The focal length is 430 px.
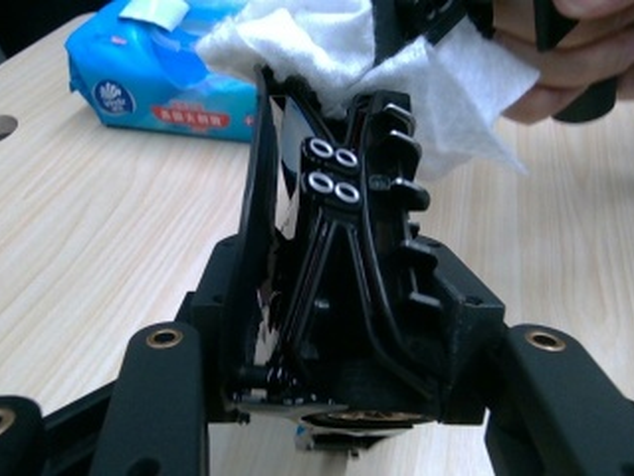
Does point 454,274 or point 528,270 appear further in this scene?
point 528,270

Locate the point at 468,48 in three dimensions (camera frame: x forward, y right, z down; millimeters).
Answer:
(130, 45, -56)

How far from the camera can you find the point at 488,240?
0.834ft

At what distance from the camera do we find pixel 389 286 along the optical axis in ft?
0.249

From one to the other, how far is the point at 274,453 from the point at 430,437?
0.065 m

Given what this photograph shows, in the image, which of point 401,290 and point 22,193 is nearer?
point 401,290

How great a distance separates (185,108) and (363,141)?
0.249m

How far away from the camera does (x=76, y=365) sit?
0.661 feet

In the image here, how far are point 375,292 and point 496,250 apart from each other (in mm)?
198

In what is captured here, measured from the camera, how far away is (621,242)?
25.2 centimetres

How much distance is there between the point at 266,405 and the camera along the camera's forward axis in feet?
0.246

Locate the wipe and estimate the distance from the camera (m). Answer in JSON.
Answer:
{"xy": [316, 40], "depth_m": 0.091}

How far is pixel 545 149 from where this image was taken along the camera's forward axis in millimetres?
311

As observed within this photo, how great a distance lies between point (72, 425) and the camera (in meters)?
0.061

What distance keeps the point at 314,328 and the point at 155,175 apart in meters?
0.256

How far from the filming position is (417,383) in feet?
0.242

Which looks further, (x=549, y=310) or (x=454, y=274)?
(x=549, y=310)

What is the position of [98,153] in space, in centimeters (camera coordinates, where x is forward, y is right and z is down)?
(31.5, -16.6, -6.4)
